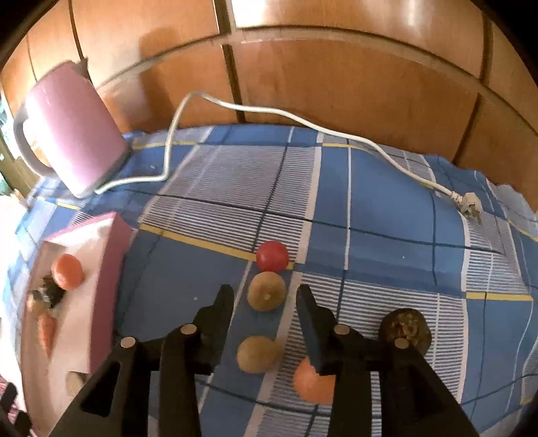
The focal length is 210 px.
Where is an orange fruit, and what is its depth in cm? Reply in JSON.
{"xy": [311, 383], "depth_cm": 8.8}
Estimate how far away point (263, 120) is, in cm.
29.0
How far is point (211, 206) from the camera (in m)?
0.202
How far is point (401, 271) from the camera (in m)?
0.147
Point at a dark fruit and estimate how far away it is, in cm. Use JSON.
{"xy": [405, 328], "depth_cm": 10.4}
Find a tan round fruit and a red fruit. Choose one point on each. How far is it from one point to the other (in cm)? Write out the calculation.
Tan round fruit: at (266, 291), depth ≈ 13.4 cm
Red fruit: at (272, 256), depth ≈ 14.9 cm
Offset in the image plane ≈ 2.2 cm
Depth offset = 14.9 - 13.4 = 1.5 cm
Straight-line distance = √(offset in the image plane² + depth offset²) = √(2.2² + 1.5²) = 2.7 cm
